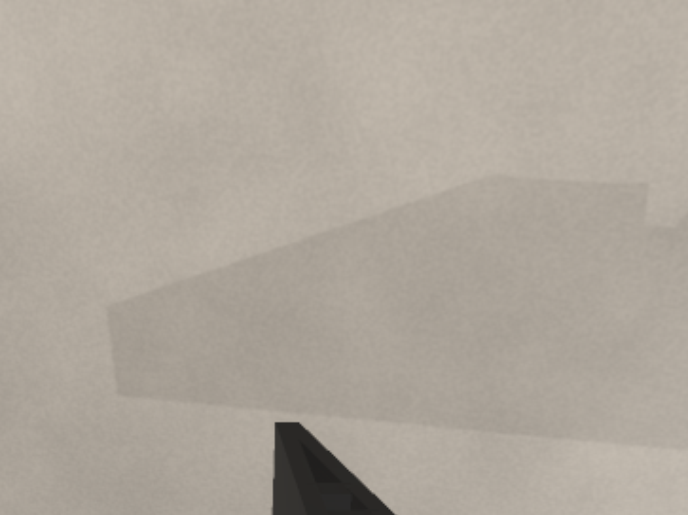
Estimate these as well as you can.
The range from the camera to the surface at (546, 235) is 12.1 centimeters.
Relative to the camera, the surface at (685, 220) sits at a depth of 12.1 centimeters.
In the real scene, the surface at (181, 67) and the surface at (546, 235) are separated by 5.5 centimeters, point to point.
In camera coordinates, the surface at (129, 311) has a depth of 12.5 centimeters.
